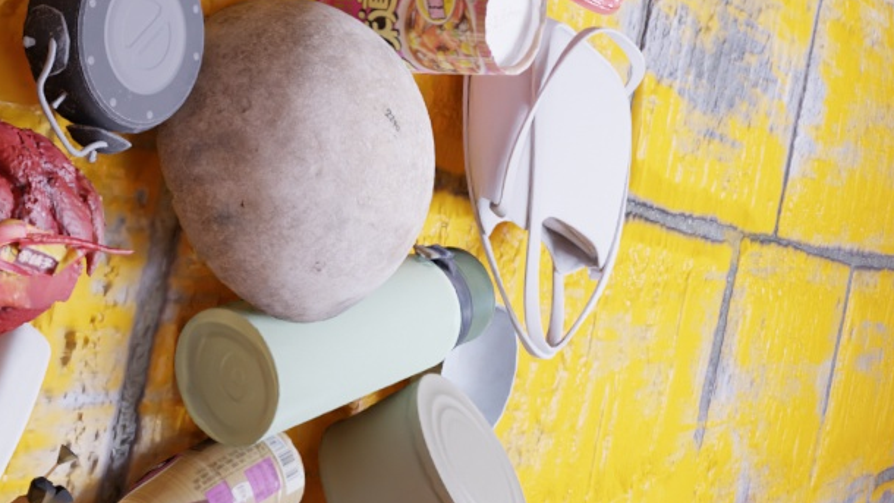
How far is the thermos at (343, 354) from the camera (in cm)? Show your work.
Edge pixels: (180, 396), (488, 275)
True size across the line of sight ≈ 19.7 cm
Size in the image = √((488 − 180)² + (396 − 275)²) = 331 px
Focal length ≈ 1340 px
Depth = focal length × true size ÷ size in the image = 1340 × 19.7 ÷ 331 = 79.8 cm
